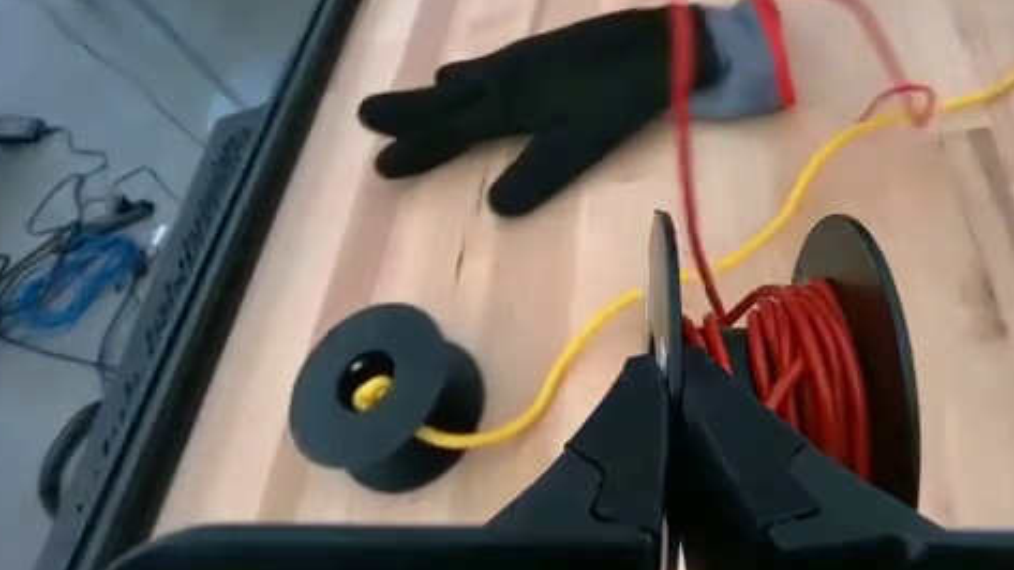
- the small black reel at [391, 380] width across (centimeters): 7.2
- estimated depth of the small black reel at [391, 380] (centimeters): 26.2
